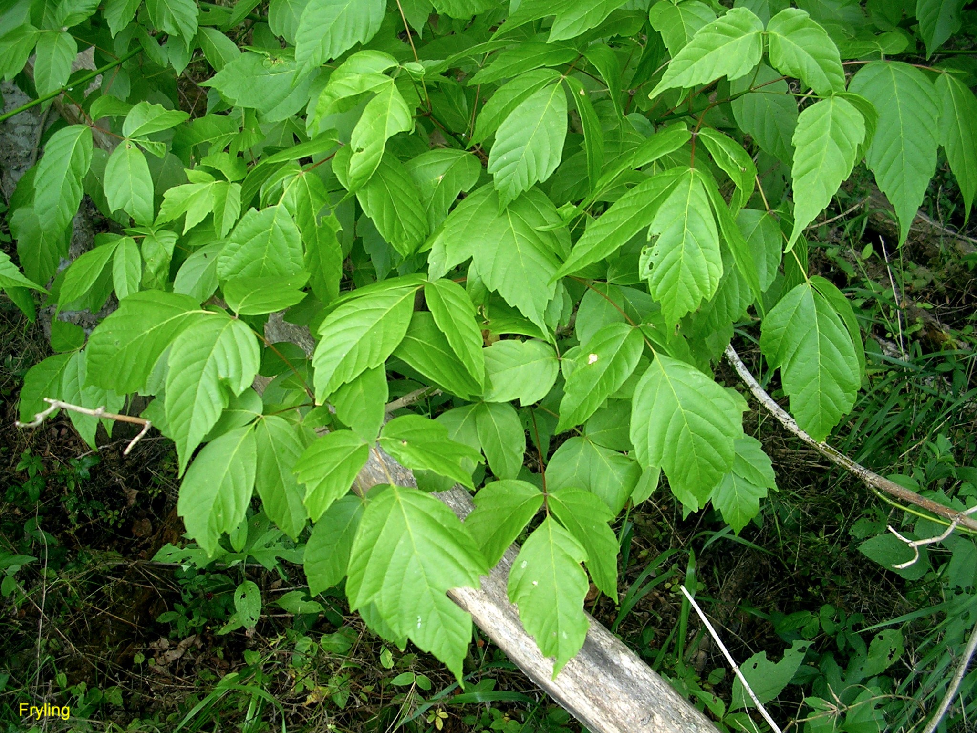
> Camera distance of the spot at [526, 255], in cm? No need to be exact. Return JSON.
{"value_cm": 55}
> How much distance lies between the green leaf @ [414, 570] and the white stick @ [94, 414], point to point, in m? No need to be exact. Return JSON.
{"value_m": 0.21}
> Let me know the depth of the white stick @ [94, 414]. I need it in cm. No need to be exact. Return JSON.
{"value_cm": 53}
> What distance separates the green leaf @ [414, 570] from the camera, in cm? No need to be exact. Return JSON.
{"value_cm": 48}
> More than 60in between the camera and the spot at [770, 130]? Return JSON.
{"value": false}
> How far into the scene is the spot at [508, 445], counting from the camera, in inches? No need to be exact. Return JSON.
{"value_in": 24}
